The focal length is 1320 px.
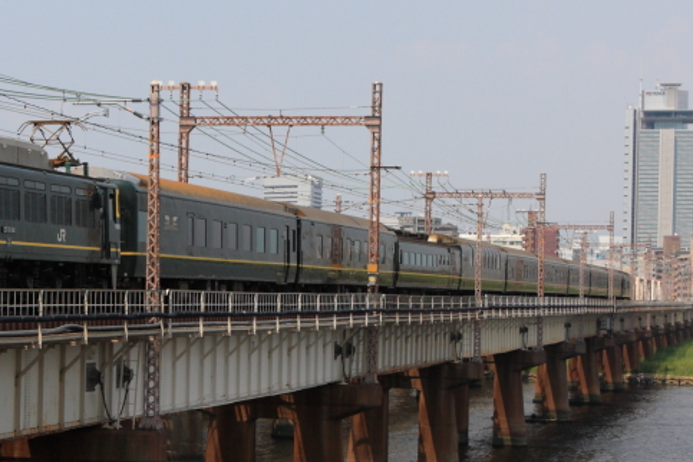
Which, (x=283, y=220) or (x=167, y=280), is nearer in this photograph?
(x=167, y=280)

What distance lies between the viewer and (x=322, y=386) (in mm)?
46386

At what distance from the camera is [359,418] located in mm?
63829

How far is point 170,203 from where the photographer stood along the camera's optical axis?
4527 centimetres

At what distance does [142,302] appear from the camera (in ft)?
118

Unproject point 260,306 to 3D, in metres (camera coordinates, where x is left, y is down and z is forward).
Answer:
(2.61, 2.29, 39.84)

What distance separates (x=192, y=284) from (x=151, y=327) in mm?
18767

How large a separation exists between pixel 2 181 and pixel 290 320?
9.70 m

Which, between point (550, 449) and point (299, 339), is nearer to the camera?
point (299, 339)

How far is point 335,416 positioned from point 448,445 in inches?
743

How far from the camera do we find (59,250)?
3778 cm

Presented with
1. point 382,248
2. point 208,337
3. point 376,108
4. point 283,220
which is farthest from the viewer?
point 382,248

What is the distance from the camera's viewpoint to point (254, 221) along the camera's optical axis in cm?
5325

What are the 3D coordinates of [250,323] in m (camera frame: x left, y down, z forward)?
(2.63, 2.54, 36.03)

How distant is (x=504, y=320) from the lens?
7409 cm

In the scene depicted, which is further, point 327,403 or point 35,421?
point 327,403

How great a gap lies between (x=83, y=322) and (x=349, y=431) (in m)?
39.2

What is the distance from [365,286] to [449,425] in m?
8.84

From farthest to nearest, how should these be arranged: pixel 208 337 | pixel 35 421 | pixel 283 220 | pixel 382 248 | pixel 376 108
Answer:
pixel 382 248 > pixel 283 220 > pixel 376 108 > pixel 208 337 > pixel 35 421

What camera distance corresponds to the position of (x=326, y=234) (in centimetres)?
6163

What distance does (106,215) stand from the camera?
4086 centimetres

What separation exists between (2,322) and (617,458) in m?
56.4

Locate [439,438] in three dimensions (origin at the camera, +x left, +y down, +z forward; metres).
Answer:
(-4.44, 9.95, 63.71)
